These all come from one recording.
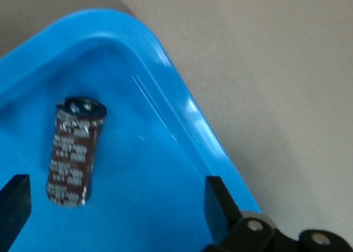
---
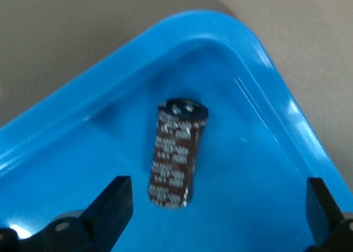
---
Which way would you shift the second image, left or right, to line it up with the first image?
left
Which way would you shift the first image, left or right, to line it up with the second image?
right
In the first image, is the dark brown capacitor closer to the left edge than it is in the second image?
yes
